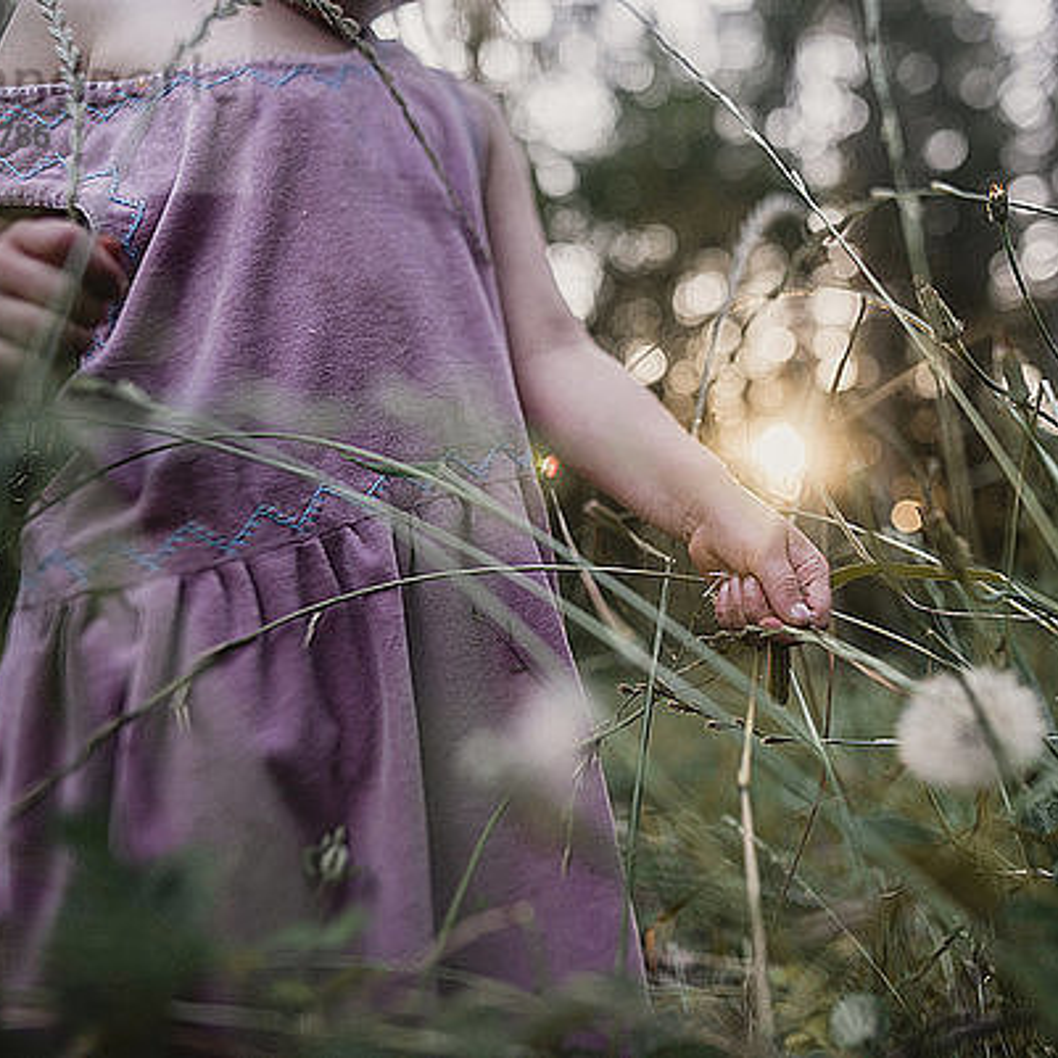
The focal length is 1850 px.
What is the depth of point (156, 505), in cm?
79.0
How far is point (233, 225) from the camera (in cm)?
83.2
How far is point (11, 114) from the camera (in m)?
0.808
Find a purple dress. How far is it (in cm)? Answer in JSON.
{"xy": [280, 526], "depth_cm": 81.0}
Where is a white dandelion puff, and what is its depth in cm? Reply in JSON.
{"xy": [972, 729], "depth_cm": 58.0}
